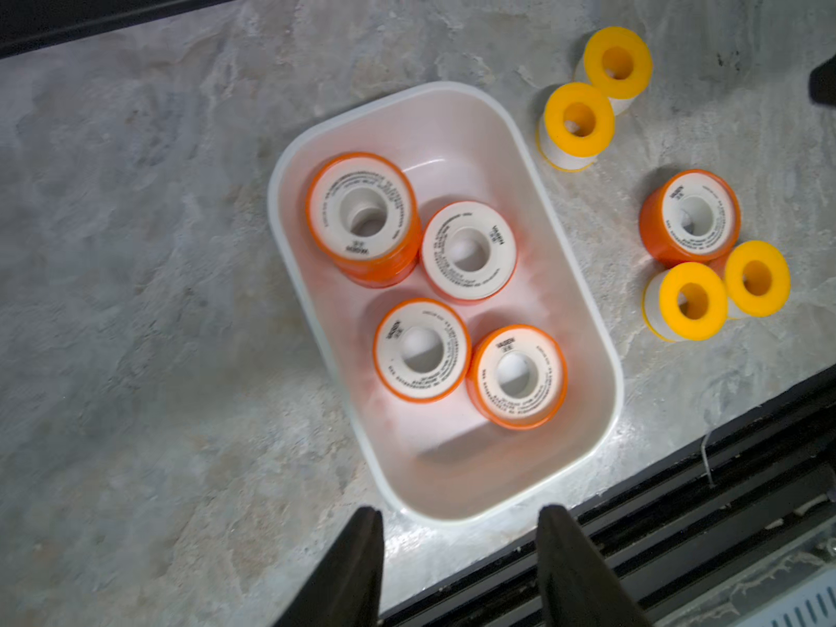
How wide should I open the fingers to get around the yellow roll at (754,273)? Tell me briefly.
I'd put it at 55 mm.

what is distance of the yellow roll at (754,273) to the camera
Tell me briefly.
I'd say 286 mm.

